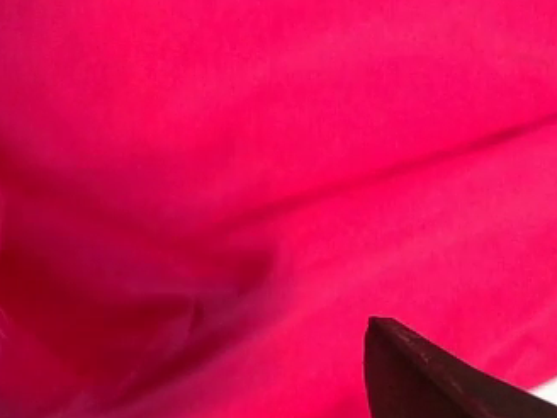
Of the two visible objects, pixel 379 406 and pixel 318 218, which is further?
pixel 318 218

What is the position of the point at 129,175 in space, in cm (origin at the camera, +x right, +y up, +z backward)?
(-3.7, 0.8, -16.2)

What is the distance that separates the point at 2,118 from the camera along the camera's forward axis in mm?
141

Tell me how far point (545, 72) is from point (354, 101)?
0.252 ft

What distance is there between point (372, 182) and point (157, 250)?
0.071 meters

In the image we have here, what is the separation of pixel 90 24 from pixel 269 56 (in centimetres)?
4.7

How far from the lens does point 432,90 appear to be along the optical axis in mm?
206

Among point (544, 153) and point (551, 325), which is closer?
point (544, 153)

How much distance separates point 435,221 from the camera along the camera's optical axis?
0.746 feet

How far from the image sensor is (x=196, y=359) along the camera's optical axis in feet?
0.639

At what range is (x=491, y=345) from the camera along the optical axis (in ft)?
0.881

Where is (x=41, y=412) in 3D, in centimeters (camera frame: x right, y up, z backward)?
(-6.4, -5.4, -17.0)

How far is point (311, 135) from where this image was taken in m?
0.187

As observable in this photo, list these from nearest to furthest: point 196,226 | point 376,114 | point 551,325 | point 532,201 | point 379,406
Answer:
point 379,406, point 196,226, point 376,114, point 532,201, point 551,325

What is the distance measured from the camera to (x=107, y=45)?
0.148m

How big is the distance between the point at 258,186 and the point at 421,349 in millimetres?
77

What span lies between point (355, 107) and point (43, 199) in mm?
90

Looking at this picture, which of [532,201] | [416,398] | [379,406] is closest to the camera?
[416,398]

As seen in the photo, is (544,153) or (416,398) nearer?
(416,398)

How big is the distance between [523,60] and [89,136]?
0.141 metres

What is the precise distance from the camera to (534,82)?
22.8 centimetres

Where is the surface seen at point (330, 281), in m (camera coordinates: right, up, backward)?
(0.016, -0.023, -0.212)

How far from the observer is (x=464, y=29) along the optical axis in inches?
8.01
